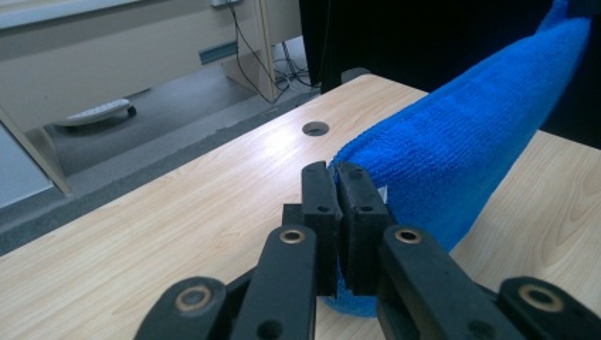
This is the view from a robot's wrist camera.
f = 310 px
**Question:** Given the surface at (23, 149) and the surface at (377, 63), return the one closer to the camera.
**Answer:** surface at (23, 149)

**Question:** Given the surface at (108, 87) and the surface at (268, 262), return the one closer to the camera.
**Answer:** surface at (268, 262)

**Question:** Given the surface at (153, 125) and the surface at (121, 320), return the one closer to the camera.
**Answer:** surface at (121, 320)

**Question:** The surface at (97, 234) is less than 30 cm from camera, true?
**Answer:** No.

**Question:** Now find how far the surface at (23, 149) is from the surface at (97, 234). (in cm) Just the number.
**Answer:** 111.8

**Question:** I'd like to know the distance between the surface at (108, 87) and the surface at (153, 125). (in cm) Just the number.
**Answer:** 44.7

